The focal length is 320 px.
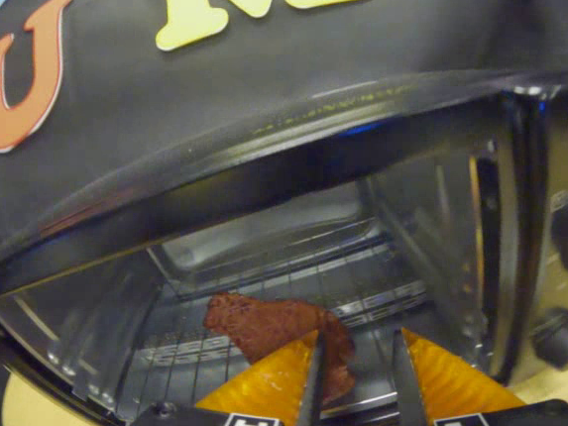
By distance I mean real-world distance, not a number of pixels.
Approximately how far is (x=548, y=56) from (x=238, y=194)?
0.689 metres

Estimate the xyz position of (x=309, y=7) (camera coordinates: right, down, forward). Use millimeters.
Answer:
(14, -357, 388)

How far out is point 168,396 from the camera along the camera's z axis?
173mm

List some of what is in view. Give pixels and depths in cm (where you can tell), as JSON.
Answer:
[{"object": "wire rack", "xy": [176, 352]}, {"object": "toaster oven", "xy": [315, 245], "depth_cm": 28.9}]

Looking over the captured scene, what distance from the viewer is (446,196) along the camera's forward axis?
106mm

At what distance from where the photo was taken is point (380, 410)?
128 mm

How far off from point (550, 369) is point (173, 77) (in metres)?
0.573

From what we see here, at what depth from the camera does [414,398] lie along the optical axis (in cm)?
7.6

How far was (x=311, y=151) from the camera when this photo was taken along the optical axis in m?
0.067

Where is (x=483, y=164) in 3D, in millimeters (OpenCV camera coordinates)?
(54, -16, 74)

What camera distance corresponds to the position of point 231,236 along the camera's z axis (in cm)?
33.0

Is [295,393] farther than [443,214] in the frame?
No

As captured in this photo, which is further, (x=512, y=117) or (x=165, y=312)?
(x=165, y=312)

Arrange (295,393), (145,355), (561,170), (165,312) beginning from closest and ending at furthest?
(561,170) < (295,393) < (145,355) < (165,312)

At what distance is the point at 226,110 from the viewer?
0.443 meters

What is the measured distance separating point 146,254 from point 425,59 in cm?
49.3

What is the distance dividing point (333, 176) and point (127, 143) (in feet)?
1.584

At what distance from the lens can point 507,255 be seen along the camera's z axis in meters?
0.081
